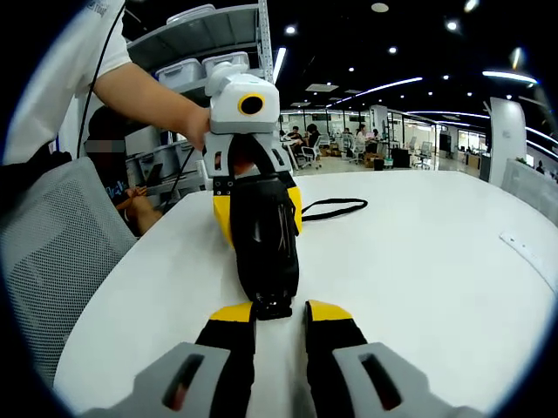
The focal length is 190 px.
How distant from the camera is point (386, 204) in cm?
27.4

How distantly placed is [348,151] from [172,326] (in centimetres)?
558.6

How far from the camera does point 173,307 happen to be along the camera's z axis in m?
0.119

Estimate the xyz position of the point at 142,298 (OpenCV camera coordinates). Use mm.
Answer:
(-131, 78, 125)

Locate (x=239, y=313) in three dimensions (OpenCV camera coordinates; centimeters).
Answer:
(-2.3, 5.4, 9.0)

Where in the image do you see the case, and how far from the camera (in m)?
(265, 231), 0.111 m

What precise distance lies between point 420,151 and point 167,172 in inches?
232.11

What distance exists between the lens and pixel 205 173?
171mm

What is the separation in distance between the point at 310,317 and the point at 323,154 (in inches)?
228.22

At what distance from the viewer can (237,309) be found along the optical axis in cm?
9.3

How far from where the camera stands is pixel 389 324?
0.092 metres

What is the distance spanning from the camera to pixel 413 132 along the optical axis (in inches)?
169.72

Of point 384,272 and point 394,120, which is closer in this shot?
point 384,272

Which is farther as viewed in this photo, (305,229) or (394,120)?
(394,120)

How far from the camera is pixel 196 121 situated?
208 millimetres

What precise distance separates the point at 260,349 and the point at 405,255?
0.511 ft

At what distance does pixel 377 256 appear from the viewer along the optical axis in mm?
160

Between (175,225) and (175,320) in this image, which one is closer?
(175,320)
